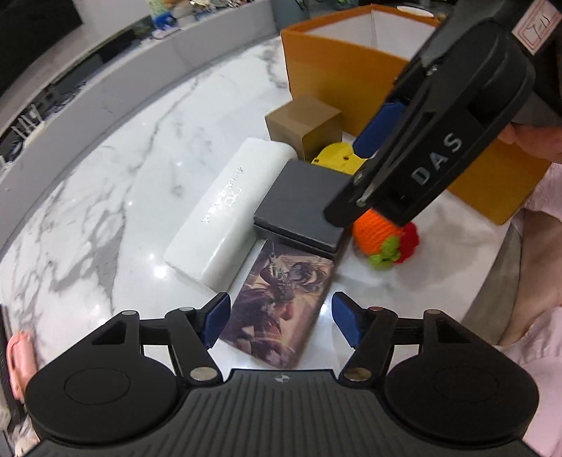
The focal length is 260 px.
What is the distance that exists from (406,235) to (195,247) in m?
0.159

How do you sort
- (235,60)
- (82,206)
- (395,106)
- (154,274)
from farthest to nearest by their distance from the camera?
(235,60), (82,206), (154,274), (395,106)

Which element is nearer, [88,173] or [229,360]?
[229,360]

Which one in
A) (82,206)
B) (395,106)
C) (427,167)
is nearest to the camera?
(427,167)

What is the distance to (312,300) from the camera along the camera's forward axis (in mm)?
166

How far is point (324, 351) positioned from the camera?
0.173 metres

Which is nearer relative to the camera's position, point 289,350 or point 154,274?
point 289,350

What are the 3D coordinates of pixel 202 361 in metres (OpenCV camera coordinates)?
(-0.023, 0.036, 0.065)

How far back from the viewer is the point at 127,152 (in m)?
0.344

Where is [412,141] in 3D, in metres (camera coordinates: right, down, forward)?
(0.047, -0.034, 0.084)

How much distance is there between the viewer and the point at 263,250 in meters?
0.187

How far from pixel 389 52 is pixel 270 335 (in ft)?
1.400

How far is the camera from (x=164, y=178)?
0.290 metres

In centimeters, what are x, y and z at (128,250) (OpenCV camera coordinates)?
(-16.8, 1.9, 24.9)

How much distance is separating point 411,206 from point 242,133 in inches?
9.91

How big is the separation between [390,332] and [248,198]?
156 mm

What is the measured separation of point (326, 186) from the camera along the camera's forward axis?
0.194 metres

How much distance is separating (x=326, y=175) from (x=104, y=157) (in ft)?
1.270

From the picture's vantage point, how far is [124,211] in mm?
279

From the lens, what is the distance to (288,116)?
0.741ft

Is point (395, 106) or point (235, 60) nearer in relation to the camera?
point (395, 106)

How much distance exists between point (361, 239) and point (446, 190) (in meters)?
0.118

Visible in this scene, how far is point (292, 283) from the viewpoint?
173 millimetres
